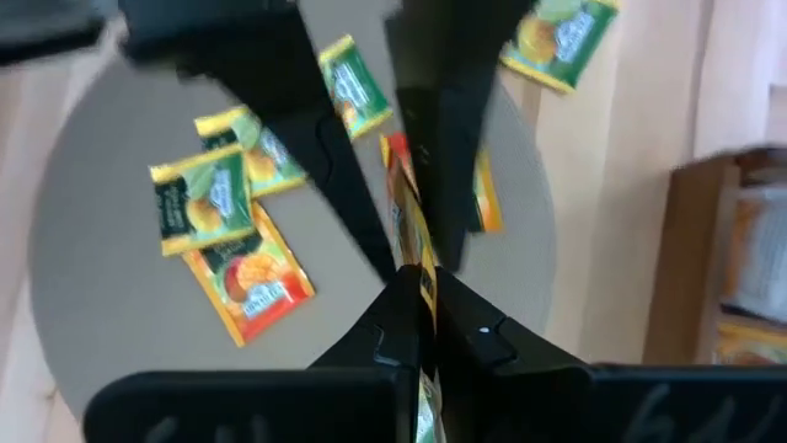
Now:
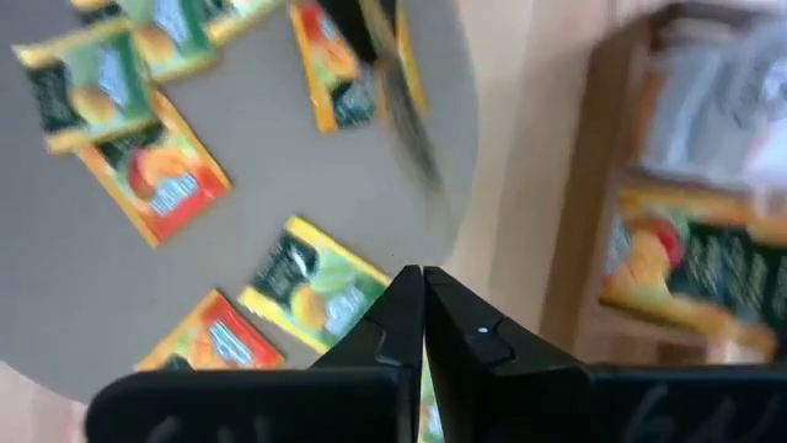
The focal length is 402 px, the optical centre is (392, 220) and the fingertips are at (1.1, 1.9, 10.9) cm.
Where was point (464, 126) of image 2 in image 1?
[540, 252]
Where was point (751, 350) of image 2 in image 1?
out of view
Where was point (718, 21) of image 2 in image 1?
out of view
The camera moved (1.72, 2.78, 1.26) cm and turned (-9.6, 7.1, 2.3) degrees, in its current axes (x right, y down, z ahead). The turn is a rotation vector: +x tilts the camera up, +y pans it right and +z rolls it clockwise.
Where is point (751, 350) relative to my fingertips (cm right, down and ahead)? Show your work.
In image 1: out of view, so can't triangulate
Estimated depth ~ 18.8 cm
Right of the camera ~ 17.1 cm
Down from the camera ~ 6.1 cm
Offset = (right, down, depth) - fingertips = (17.1, 6.1, 18.8) - (1.1, 1.9, 10.9) = (16.0, 4.2, 7.9) cm
Is that point where the fingertips would close? no
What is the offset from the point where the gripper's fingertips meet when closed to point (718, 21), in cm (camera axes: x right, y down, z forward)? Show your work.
In image 1: out of view, so can't triangulate
Estimated depth ~ 18.0 cm
Right of the camera ~ 14.8 cm
Down from the camera ~ -9.0 cm
Offset = (right, down, depth) - fingertips = (14.8, -9.0, 18.0) - (1.1, 1.9, 10.9) = (13.7, -10.9, 7.1) cm
Is that point where the fingertips would close? no
